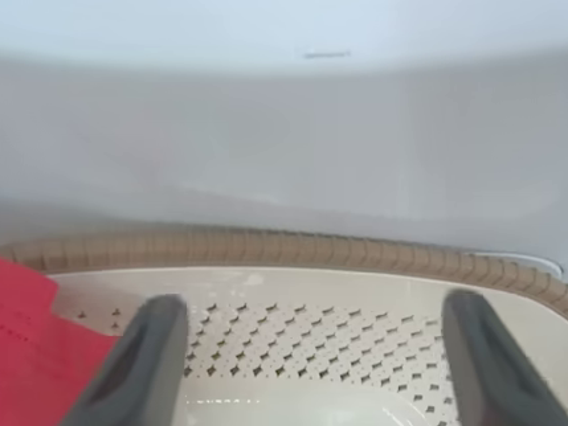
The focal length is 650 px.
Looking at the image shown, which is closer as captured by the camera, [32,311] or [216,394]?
[32,311]

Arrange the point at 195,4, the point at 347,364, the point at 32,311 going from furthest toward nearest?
1. the point at 347,364
2. the point at 32,311
3. the point at 195,4

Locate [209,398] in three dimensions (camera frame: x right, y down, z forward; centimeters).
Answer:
(-3.7, 9.5, 33.2)

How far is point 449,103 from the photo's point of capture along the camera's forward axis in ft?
0.513

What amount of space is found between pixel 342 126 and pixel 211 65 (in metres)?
0.039

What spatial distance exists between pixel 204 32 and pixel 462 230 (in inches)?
5.39

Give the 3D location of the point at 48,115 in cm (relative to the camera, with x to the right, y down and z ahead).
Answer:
(-5.7, -2.3, 15.8)

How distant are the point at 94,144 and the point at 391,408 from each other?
0.243 metres

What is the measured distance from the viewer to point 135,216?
0.713 feet

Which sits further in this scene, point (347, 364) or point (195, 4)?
point (347, 364)

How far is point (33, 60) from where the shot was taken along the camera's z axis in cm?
14.5

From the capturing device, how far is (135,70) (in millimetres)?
149

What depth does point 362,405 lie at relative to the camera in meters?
0.349

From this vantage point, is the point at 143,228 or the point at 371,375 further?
the point at 371,375

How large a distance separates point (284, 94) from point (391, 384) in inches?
8.91

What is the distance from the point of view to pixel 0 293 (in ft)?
0.617

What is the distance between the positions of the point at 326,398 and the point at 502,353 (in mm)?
272

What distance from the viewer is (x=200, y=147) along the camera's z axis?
17.5 centimetres

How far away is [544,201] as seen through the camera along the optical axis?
219 millimetres

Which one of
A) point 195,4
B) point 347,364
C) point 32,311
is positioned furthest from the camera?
point 347,364

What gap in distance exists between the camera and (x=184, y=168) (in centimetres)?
18.6

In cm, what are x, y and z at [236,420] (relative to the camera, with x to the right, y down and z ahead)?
(-2.4, 10.7, 33.4)

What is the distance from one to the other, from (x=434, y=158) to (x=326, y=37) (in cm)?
5.6
